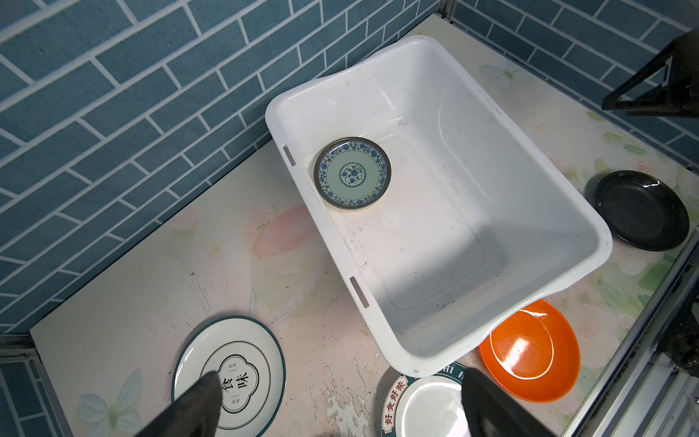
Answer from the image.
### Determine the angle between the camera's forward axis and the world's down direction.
about 24 deg

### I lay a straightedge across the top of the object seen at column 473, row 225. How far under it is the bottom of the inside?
about 0.14 meters

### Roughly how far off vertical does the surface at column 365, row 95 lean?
about 6 deg

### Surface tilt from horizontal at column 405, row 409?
about 13 deg

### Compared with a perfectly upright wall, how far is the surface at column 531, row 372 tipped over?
about 87 deg

